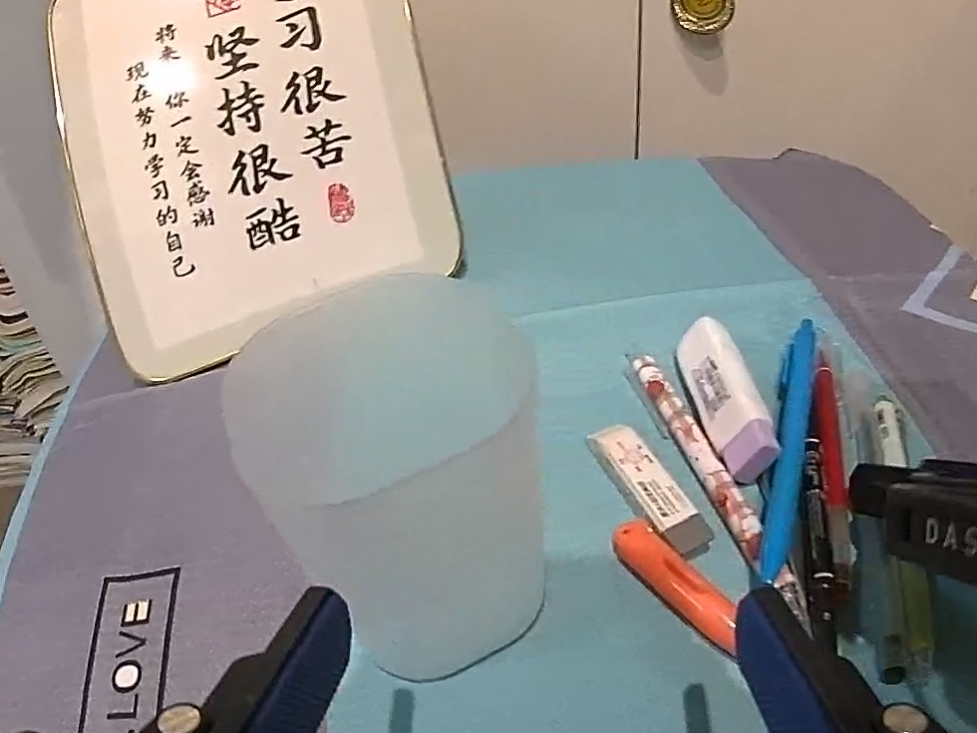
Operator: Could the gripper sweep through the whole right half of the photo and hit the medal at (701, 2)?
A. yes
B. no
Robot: A. yes
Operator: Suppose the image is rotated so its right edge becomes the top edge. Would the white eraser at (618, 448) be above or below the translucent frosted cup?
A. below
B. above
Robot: B. above
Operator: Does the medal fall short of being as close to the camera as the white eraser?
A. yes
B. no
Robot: A. yes
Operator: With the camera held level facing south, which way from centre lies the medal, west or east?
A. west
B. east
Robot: A. west
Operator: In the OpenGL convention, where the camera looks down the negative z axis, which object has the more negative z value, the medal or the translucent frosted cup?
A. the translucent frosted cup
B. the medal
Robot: B. the medal
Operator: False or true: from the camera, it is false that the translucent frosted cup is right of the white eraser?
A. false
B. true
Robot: B. true
